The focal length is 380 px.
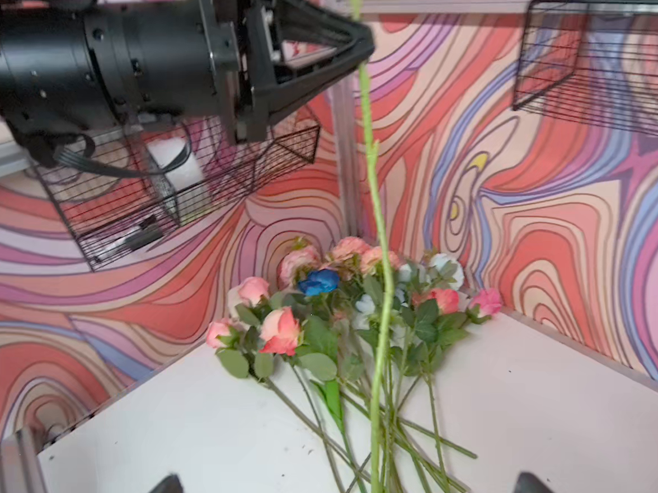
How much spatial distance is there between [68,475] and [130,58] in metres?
0.584

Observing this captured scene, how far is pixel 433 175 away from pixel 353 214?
10.16 inches

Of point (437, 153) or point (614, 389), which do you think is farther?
point (437, 153)

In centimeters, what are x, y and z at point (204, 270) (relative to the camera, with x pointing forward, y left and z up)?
(74.1, 24.2, -4.8)

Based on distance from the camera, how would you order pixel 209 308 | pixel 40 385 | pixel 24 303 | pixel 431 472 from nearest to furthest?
pixel 431 472 < pixel 24 303 < pixel 40 385 < pixel 209 308

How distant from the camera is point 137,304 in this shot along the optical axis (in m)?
0.673

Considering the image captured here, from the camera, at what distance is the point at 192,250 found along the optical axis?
711mm

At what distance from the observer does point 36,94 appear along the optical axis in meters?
0.200

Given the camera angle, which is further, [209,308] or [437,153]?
[209,308]

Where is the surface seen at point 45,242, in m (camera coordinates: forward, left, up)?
(0.558, 0.408, 0.003)

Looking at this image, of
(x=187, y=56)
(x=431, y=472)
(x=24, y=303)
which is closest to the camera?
(x=187, y=56)

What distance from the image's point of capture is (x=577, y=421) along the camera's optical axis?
0.492 meters

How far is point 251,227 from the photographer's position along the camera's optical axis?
78.1cm

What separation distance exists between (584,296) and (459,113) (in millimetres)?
349

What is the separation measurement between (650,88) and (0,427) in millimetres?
1009

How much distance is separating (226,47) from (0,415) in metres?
0.689

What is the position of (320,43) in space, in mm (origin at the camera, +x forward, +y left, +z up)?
(252, 5, 120)

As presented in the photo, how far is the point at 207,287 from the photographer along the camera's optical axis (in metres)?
0.756

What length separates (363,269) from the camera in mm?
719

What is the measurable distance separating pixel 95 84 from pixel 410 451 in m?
0.492

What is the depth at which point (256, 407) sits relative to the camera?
0.577 m

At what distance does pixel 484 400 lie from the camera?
535mm
